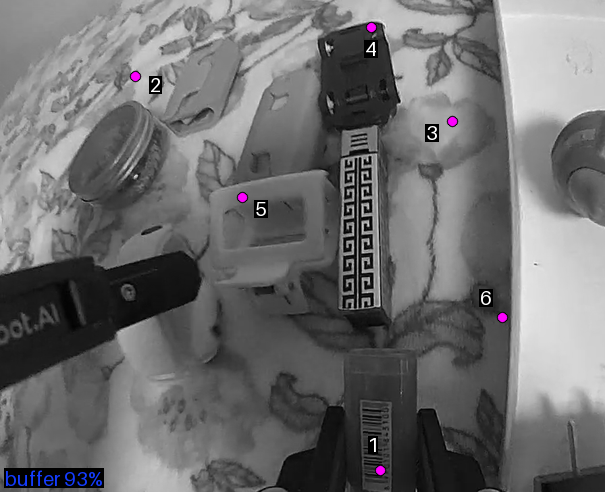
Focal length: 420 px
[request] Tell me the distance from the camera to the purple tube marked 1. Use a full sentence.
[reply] Relative to the camera, the purple tube marked 1 sits at a depth of 9.5 cm.
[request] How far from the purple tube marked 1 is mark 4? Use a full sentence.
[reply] The estimated distance from the purple tube marked 1 to mark 4 is 19.7 cm.
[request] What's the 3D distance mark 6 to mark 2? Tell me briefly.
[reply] The Euclidean distance from mark 6 to mark 2 measures 35.5 cm.
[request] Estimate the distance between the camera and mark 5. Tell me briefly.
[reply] The camera is separated from mark 5 by 16.4 cm.
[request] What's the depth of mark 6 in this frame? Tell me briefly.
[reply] Mark 6 lies at roughly 13.1 cm from the camera.
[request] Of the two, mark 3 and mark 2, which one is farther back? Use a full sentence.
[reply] Looking at mark 3 and mark 2, the one further back is mark 2.
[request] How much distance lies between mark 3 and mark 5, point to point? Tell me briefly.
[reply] The 3D distance between mark 3 and mark 5 comes to 9.8 cm.
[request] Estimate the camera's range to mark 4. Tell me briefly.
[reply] The depth of mark 4 is 19.1 cm.
